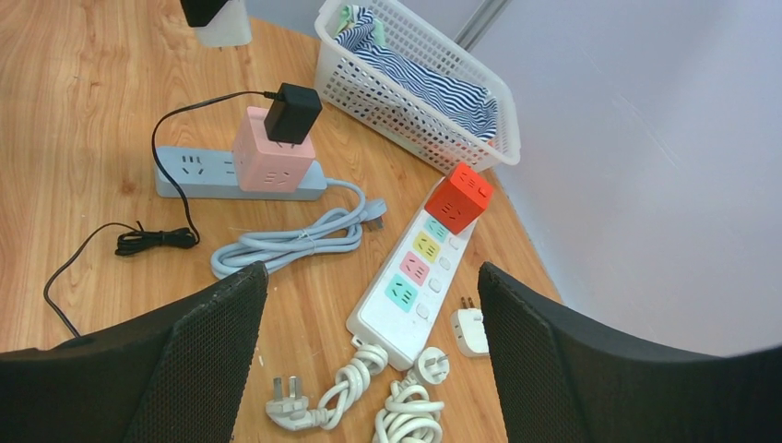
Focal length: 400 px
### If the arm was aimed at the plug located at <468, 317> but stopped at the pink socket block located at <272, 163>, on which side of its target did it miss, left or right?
left

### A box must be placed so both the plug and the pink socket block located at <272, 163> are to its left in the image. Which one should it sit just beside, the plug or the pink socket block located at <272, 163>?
the plug

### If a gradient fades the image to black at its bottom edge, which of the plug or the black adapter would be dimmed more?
the plug

